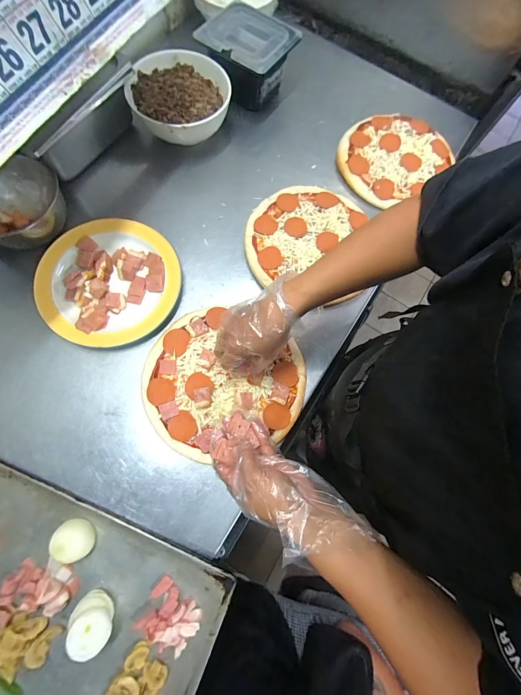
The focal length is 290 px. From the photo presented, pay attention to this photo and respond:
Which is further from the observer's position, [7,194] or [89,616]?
[7,194]

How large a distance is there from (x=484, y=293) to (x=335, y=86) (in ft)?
2.532

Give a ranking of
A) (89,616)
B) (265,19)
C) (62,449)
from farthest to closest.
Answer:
(265,19) > (62,449) > (89,616)

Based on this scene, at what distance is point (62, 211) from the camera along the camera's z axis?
55.2cm

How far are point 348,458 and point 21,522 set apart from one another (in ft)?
1.574

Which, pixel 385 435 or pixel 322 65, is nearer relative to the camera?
pixel 385 435

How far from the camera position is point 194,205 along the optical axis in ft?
1.921

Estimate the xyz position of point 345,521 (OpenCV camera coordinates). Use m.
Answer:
(0.089, 0.183, 0.307)

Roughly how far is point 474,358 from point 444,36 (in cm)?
98.0

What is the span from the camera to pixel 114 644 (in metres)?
0.393

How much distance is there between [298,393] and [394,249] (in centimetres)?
25.9

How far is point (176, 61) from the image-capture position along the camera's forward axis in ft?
1.957

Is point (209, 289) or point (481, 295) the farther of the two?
point (209, 289)

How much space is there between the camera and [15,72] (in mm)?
310

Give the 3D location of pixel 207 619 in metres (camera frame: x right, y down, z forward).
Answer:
(-0.074, 0.380, 0.406)

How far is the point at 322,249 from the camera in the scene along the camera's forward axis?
55.2cm

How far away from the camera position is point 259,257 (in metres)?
0.538

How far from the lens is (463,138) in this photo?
76.9 centimetres

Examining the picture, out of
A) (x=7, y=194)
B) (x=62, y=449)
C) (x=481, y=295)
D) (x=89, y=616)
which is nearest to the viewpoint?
(x=481, y=295)

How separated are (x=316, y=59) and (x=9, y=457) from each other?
106.8 centimetres

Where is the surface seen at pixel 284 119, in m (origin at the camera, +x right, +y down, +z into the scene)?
(0.055, -0.525, 0.669)

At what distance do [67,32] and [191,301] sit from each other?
13.93 inches

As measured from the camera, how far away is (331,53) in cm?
74.2
